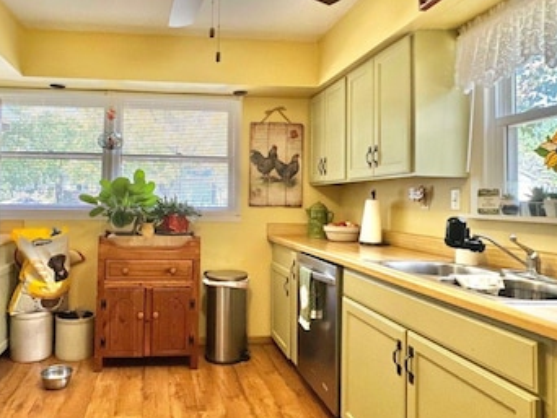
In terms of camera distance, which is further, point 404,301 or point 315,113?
point 315,113

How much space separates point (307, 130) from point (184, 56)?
49.3 inches

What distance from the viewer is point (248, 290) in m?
3.75

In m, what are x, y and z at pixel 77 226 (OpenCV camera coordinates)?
(-1.64, 0.15, 3.53)

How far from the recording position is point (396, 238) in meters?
3.22

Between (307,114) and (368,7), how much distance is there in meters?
1.35

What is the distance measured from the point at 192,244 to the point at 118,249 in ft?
1.72

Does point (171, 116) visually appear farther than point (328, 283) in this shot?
Yes

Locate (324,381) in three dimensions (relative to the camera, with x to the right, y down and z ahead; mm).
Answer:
(221, 927, 2647)

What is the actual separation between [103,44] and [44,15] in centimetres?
46

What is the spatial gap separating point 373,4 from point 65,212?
8.71 ft

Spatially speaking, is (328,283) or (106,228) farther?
(106,228)

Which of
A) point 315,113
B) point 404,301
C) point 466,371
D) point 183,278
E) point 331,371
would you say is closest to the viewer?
point 466,371

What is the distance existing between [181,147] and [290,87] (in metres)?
1.00

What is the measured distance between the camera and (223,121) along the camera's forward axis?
382 centimetres

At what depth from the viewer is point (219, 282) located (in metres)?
3.34

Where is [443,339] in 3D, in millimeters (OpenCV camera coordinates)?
(525, 426, 1688)

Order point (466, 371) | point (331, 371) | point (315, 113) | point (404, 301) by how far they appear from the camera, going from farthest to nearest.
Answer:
point (315, 113) > point (331, 371) > point (404, 301) > point (466, 371)

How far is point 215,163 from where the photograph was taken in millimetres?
3813

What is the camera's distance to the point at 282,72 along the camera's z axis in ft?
11.6

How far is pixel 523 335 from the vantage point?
1.38m

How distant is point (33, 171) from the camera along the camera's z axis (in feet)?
11.2

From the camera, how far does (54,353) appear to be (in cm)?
324
